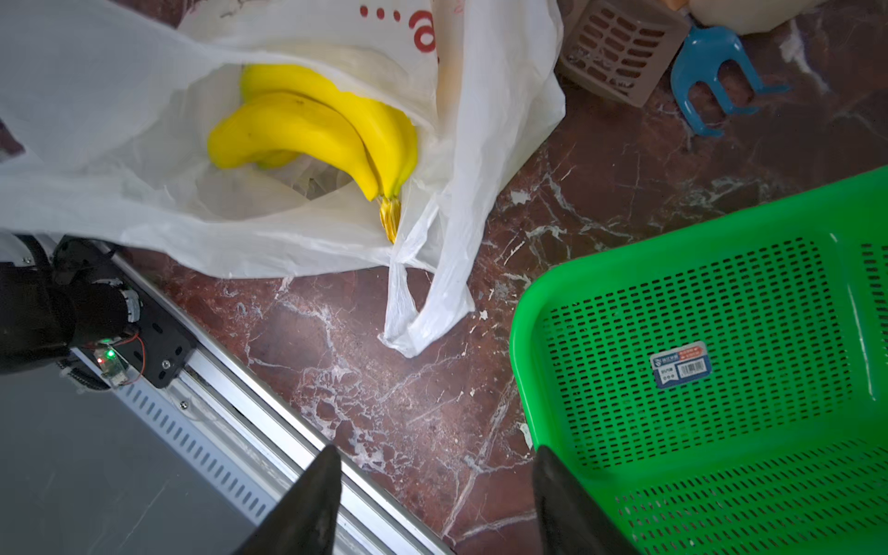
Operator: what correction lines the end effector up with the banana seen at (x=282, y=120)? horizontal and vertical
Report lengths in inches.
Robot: left by 4.2 inches; up by 3.3 inches
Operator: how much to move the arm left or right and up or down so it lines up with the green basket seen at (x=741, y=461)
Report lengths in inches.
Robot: right by 12.2 inches; down by 8.1 inches
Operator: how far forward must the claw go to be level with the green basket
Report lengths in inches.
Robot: 5.7 inches
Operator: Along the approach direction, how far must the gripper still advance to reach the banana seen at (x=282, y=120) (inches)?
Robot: 6.9 inches
